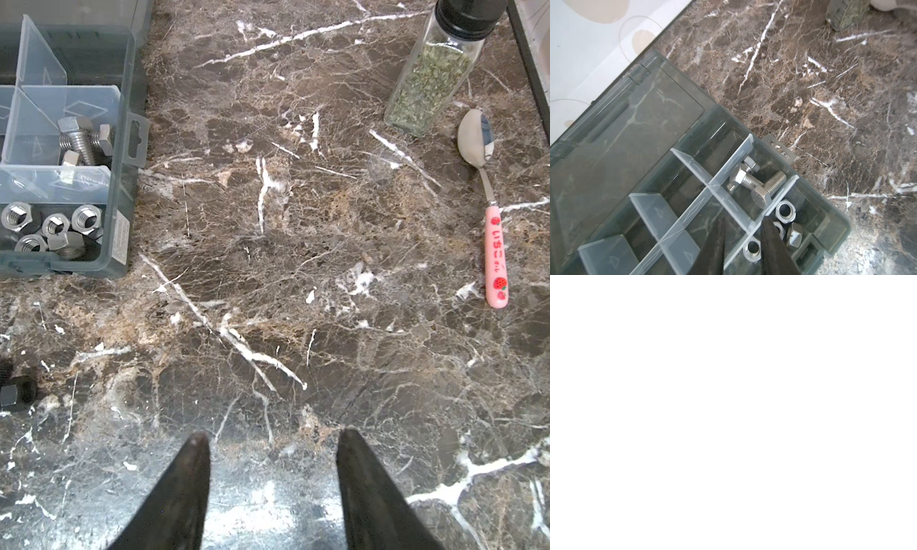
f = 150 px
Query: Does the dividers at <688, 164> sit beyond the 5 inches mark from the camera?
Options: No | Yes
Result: Yes
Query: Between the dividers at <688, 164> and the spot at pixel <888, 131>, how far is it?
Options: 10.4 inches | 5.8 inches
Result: 10.4 inches
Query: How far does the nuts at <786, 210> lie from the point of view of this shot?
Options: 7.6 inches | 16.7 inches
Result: 7.6 inches
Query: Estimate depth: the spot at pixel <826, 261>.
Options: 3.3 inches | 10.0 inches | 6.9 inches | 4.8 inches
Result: 6.9 inches
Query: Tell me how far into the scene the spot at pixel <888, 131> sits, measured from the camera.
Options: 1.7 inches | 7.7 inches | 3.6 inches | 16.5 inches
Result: 7.7 inches
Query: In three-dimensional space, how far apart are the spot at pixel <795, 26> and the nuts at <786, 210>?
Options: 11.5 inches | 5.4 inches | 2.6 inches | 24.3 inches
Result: 11.5 inches
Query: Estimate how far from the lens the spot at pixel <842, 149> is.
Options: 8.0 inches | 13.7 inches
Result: 8.0 inches
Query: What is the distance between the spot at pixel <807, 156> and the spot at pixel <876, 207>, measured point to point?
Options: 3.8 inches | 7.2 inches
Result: 3.8 inches
